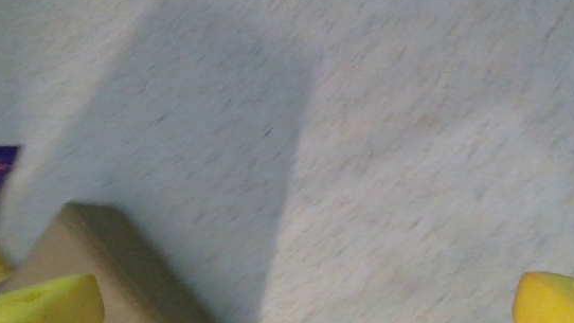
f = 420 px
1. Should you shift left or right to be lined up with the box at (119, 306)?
left
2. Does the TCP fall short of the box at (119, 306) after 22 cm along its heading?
no
